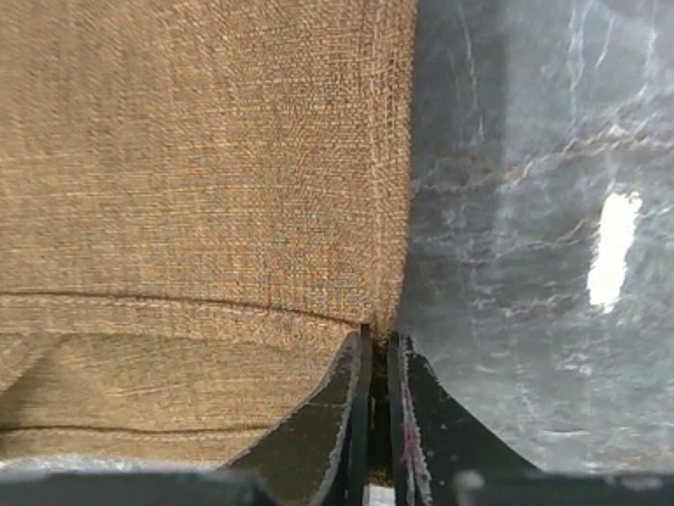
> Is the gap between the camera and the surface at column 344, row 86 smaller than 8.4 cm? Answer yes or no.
no
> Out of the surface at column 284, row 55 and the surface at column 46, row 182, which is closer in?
surface at column 284, row 55
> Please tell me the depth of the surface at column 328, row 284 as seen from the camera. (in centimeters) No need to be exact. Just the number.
17
